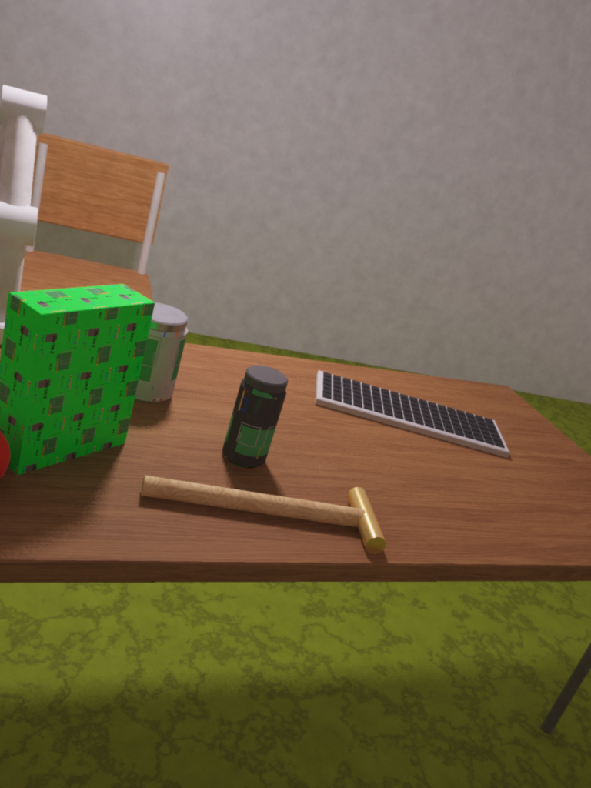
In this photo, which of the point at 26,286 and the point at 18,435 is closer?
the point at 18,435

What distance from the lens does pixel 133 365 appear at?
92.3cm

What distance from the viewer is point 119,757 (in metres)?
1.41

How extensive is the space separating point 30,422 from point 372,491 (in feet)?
1.59

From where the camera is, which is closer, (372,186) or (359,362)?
(372,186)

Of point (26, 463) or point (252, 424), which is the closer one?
point (26, 463)

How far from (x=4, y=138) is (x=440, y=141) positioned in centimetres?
258.0

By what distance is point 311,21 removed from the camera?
9.689 ft

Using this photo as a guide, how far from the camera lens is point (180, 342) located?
1.08 metres

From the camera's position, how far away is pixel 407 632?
1.98m

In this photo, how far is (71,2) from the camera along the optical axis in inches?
108.04

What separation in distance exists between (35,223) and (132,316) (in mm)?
312

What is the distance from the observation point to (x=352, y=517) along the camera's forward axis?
0.94m

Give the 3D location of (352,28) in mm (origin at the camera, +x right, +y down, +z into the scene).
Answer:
(237, -1511, 3000)

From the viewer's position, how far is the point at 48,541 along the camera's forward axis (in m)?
0.77

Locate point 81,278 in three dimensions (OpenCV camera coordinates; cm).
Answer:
(-69.9, -37.9, 237.6)

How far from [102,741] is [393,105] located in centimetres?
274.3
